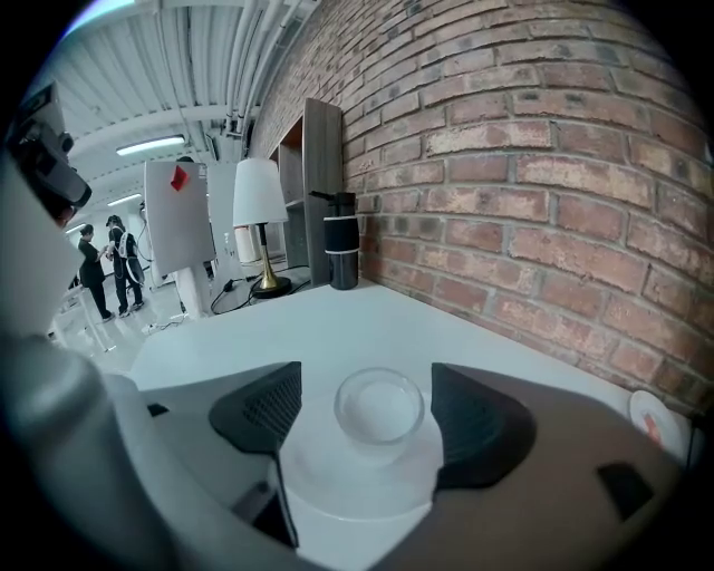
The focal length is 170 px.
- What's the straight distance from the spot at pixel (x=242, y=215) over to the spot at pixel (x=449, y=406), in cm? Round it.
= 50
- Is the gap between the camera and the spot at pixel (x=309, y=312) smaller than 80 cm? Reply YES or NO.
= YES
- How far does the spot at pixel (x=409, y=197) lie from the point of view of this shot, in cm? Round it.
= 35
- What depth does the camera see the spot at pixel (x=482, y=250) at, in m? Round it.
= 0.26
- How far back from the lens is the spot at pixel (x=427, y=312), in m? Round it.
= 0.34
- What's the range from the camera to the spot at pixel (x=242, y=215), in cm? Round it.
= 36
